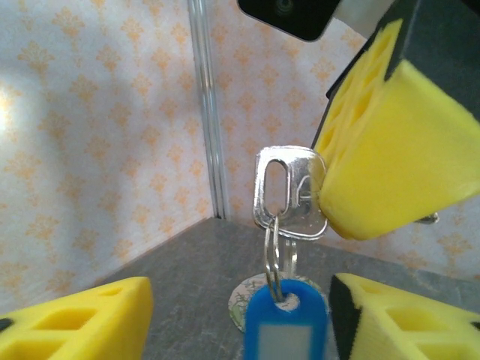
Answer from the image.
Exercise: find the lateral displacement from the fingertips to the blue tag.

Right: 1.0 centimetres

